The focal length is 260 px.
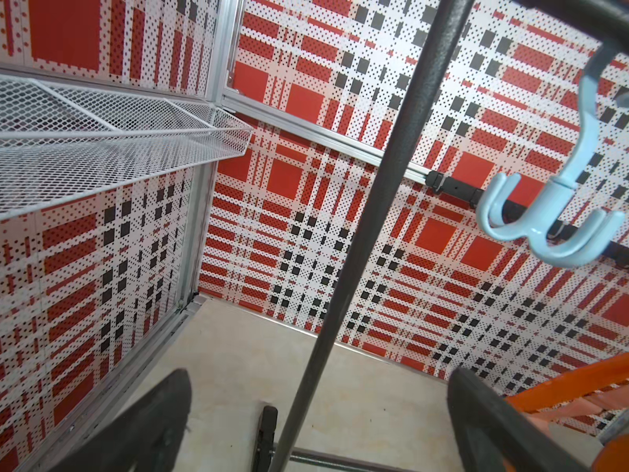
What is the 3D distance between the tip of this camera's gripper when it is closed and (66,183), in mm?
224

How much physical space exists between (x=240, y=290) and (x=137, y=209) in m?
0.34

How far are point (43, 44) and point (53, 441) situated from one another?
1.619 feet

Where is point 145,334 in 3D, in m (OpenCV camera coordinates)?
(-0.373, 0.204, 0.594)

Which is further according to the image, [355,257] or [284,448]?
[284,448]

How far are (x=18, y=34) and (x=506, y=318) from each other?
914 millimetres

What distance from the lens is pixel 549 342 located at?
667mm

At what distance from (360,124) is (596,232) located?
43.2 centimetres

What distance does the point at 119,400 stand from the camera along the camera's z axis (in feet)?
1.45

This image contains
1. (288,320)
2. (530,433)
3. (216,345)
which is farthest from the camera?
(288,320)

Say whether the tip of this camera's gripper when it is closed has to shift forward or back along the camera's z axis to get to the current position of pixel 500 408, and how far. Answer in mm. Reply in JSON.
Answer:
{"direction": "back", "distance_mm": 25}

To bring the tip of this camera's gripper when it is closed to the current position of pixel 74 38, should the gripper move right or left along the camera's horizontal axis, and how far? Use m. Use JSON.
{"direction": "left", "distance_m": 0.229}

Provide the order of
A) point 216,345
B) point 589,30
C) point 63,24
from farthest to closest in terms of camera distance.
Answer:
1. point 216,345
2. point 63,24
3. point 589,30

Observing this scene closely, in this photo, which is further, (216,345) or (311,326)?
(311,326)

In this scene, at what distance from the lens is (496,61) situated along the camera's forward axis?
0.46 m

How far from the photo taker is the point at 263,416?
461 mm

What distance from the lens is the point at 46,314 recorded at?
12.99 inches

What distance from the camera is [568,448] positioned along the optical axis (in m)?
0.65

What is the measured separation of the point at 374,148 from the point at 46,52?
0.45 meters

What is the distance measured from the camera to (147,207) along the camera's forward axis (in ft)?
1.50

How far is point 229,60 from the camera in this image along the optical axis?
1.617ft

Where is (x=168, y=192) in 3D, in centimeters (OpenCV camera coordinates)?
(-27.4, -7.7, 50.1)

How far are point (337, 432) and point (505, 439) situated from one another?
0.53 metres

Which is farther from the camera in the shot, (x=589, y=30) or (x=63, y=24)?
(x=63, y=24)

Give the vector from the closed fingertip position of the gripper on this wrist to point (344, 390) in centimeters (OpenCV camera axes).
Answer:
(6.5, 26.8, 48.8)

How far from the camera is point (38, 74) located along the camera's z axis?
23.0cm

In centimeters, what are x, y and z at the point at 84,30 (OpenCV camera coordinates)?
(-22.3, -18.6, 25.9)
